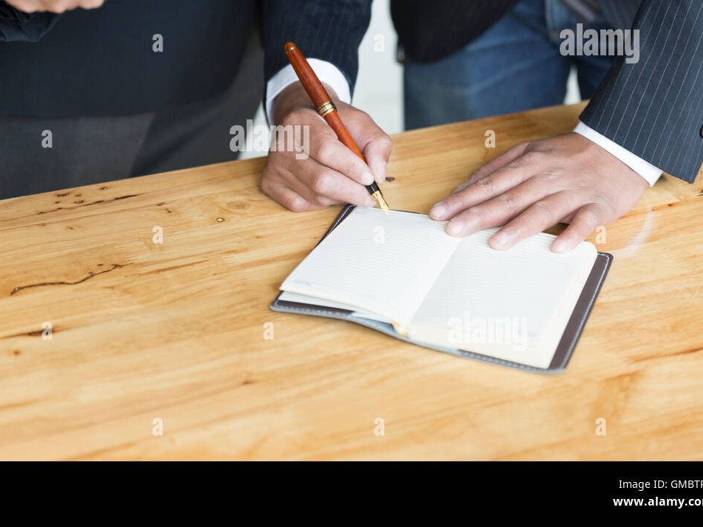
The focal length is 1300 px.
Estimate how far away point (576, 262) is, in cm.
82.1
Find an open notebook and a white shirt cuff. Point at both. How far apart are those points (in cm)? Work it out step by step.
Open notebook: at (450, 287), depth ≈ 79.5 cm
White shirt cuff: at (621, 153), depth ≈ 92.2 cm
Gap across the image ≈ 16.1 cm
Depth gap = 92.2 − 79.5 = 12.7 cm
Total distance = √(gap across the image² + depth gap²) = √(16.1² + 12.7²) = 20.5 cm
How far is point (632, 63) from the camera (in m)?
0.94
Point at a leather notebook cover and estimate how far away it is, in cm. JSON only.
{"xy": [391, 331], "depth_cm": 76.3}
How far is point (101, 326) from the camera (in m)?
0.78
